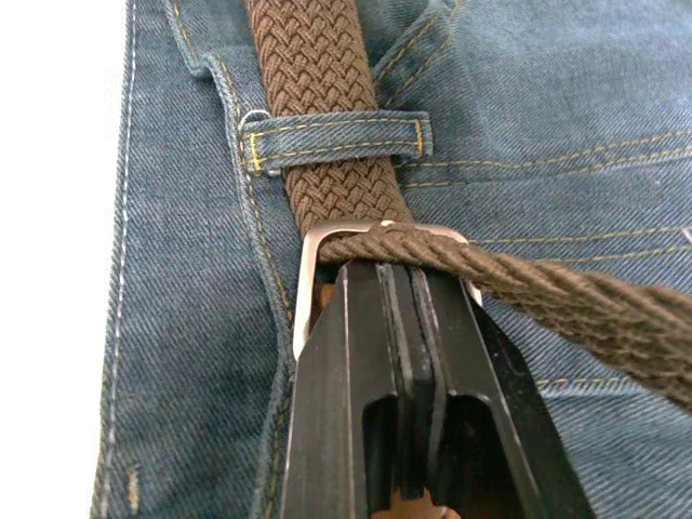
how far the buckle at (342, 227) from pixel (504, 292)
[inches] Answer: 1.5
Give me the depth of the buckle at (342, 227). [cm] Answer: 9.4
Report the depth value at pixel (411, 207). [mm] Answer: 129
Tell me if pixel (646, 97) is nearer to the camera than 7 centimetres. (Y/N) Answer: N
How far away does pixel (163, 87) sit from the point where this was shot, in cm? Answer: 13.1
